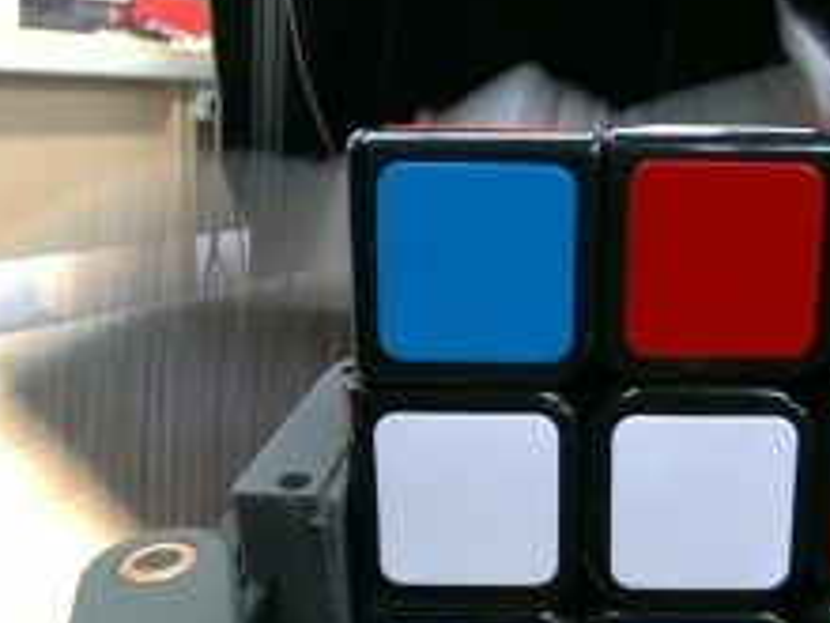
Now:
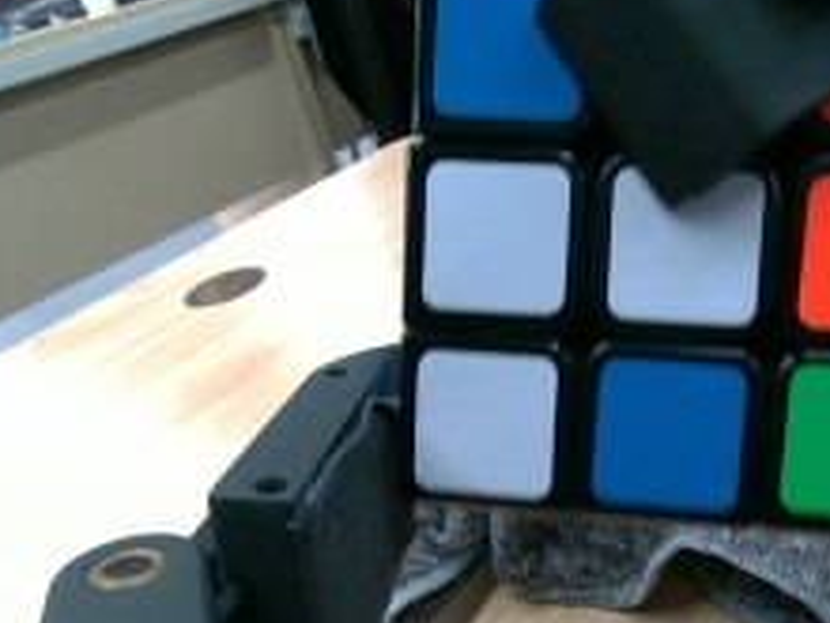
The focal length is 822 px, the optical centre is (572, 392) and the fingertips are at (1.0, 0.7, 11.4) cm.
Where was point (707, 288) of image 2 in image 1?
[729, 547]
